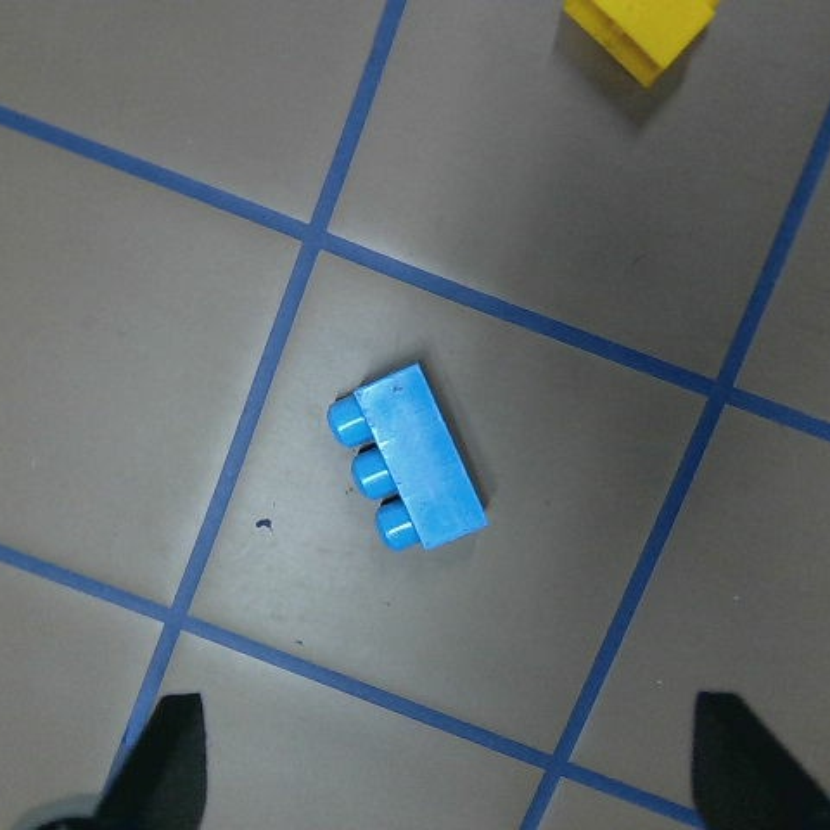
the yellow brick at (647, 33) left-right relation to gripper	Right.
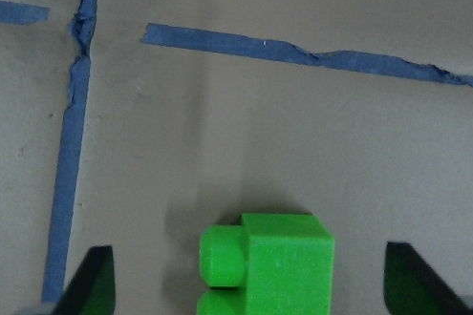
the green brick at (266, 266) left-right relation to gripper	Right.
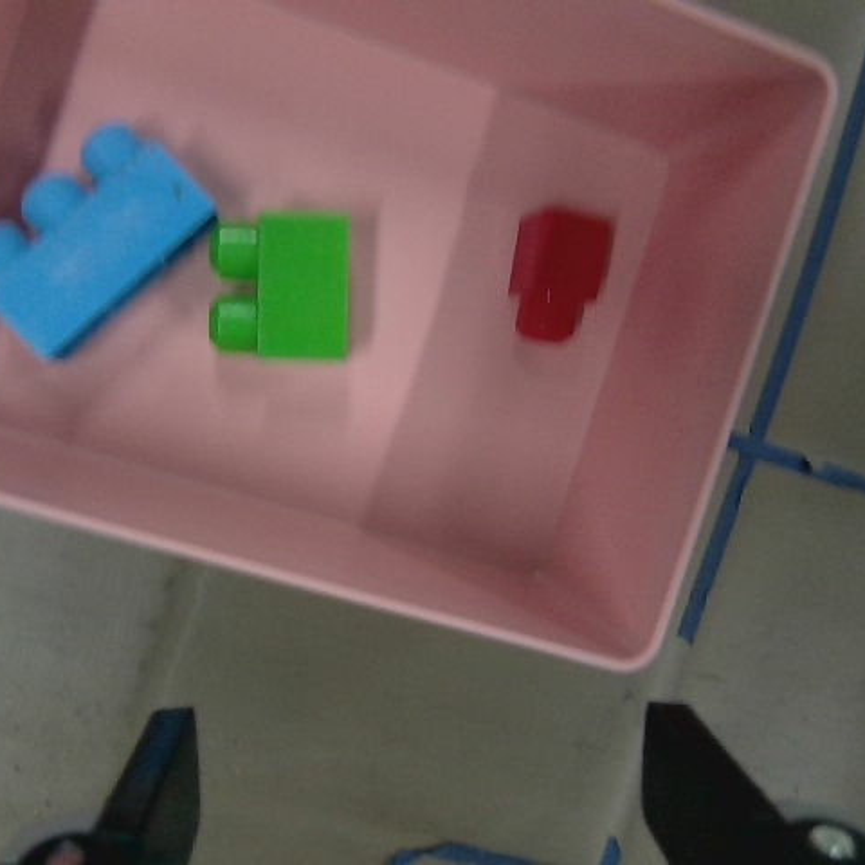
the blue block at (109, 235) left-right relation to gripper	Left.
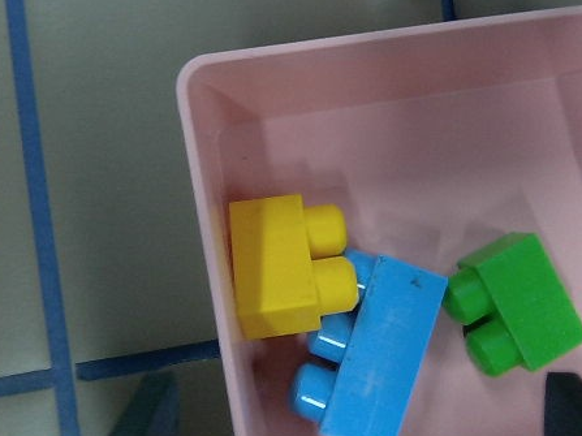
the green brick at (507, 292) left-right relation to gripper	Right.
